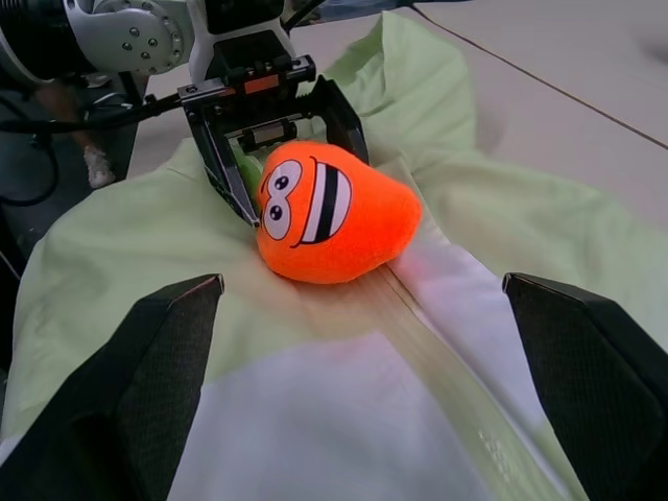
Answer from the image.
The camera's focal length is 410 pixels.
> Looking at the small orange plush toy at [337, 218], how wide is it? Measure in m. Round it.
0.07 m
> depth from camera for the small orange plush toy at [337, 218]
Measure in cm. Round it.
The small orange plush toy at [337, 218] sits about 17 cm away.
